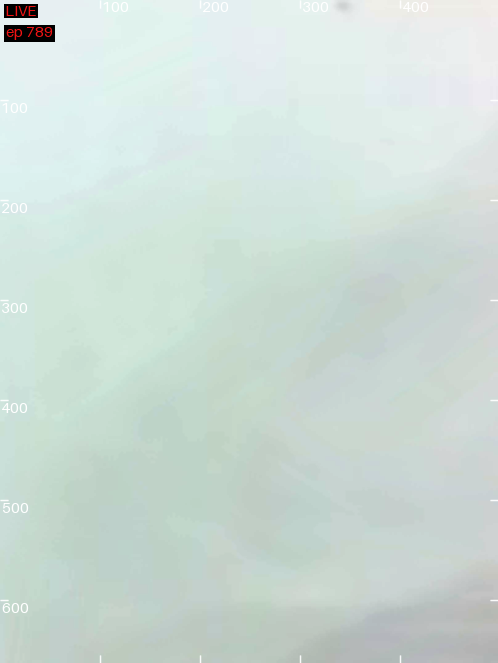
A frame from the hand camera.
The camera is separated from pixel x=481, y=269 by 46.2 centimeters.
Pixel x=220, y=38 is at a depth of 42.7 centimeters.
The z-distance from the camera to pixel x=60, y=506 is 48.3 centimeters.
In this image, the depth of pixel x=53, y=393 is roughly 46.6 centimeters.
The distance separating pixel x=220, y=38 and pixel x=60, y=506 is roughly 16.0 centimeters.
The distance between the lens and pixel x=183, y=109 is 43.4 centimeters.
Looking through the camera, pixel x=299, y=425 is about 47.8 centimeters away.
